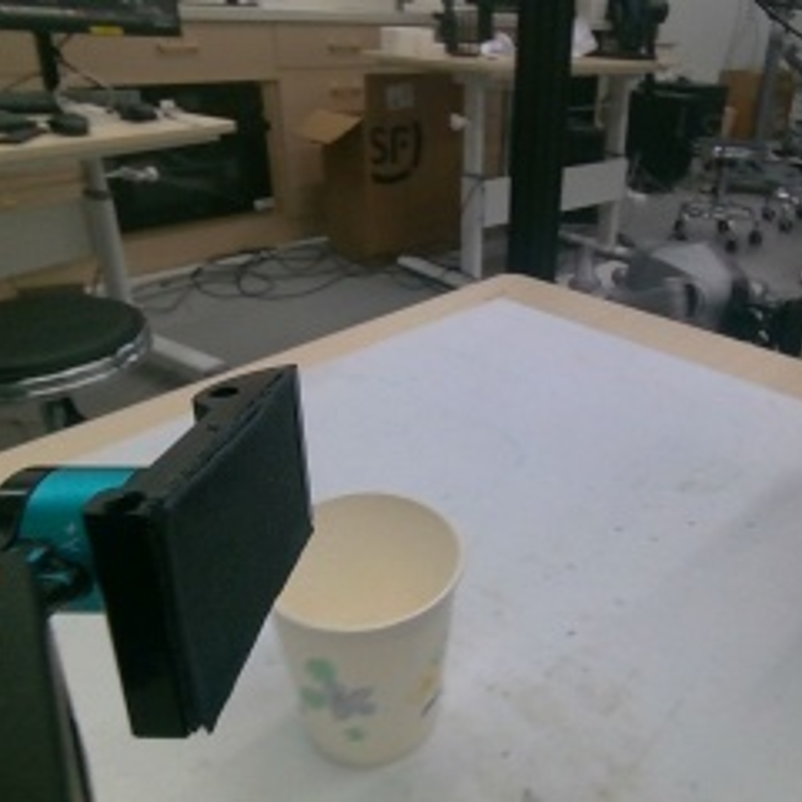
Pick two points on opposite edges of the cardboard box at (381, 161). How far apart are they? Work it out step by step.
True span ≈ 60.4 cm
Endpoints: (376, 74), (388, 258)
Apparent span = sqrt((388 - 376)^2 + (258 - 74)^2) = 184 px
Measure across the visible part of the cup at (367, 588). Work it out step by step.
True span ≈ 9.6 cm
Endpoints: (340, 759), (383, 495)
Apparent span = sqrt((383 - 340)^2 + (759 - 495)^2) = 267 px
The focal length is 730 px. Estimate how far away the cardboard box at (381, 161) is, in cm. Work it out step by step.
Depth = focal length * true span / apparent span = 730 * 60.4 / 184 = 239.6 cm
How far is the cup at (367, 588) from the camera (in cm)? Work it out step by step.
Depth = focal length * true span / apparent span = 730 * 9.6 / 267 = 26.2 cm
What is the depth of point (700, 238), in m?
3.013
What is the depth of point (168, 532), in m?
0.068
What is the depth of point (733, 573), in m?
0.369
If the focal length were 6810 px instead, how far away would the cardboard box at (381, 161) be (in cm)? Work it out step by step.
Depth = focal length * true span / apparent span = 6810 * 60.4 / 184 = 2235.5 cm
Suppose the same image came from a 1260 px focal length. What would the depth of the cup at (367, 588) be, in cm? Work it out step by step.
Depth = focal length * true span / apparent span = 1260 * 9.6 / 267 = 45.3 cm
